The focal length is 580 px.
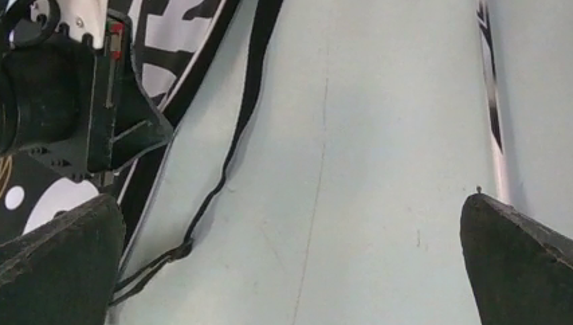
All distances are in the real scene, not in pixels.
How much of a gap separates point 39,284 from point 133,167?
32.4 cm

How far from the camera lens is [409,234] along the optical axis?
334 mm

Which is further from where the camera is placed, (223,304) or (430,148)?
(223,304)

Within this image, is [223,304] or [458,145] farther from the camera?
[223,304]

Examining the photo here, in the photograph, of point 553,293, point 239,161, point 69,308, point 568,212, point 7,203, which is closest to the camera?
point 553,293

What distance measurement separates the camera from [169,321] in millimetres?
383

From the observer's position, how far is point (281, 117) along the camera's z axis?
1.301 feet

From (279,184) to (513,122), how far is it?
149 mm

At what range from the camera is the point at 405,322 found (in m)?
0.319

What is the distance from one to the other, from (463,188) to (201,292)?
0.582ft

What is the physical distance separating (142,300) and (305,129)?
0.160m

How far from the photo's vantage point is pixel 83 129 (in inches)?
12.58

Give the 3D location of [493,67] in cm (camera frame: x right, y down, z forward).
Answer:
(12.3, -5.7, 34.2)

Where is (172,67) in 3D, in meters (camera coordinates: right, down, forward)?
(-0.087, -0.072, 0.437)

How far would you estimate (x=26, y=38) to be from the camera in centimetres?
31.2

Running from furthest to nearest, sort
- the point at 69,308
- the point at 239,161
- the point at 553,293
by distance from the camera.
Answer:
the point at 239,161, the point at 69,308, the point at 553,293

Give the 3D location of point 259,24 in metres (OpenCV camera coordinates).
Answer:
(-0.020, -0.102, 0.425)

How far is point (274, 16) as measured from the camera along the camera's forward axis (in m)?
0.427

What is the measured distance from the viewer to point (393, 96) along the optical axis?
1.201 ft

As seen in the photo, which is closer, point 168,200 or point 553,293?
point 553,293

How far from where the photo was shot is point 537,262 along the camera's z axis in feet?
0.334

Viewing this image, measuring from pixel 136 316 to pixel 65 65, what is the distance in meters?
0.179
